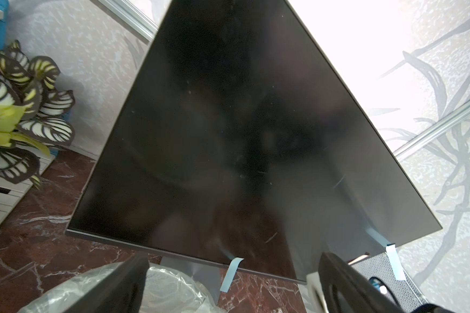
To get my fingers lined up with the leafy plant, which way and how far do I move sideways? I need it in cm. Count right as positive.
-25.7

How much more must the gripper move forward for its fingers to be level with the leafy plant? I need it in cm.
16.2

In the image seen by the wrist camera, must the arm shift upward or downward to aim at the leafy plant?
up

